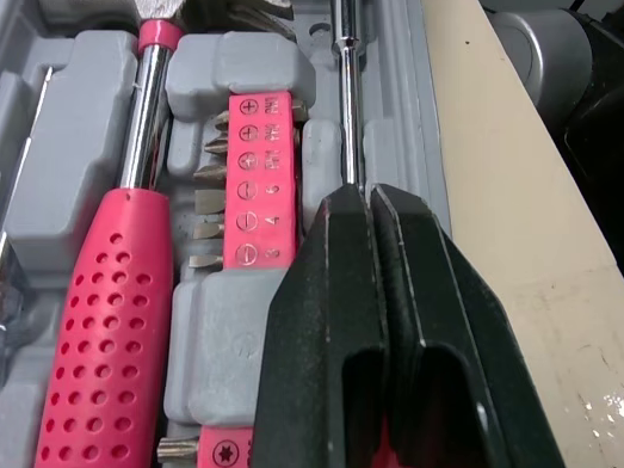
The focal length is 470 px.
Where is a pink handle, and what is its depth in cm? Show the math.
Location: (100, 406)
Opposite edges: (58, 341), (164, 357)
Size in pixels = sqrt((164 - 58)**2 + (357 - 341)**2) = 107 px
Physical size ~ 2.0 cm
Depth = focal length * physical size / size in pixels = 470 * 2.0 / 107 = 8.8 cm
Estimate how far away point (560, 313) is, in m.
0.120
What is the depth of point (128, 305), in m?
0.094
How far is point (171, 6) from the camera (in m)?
0.126
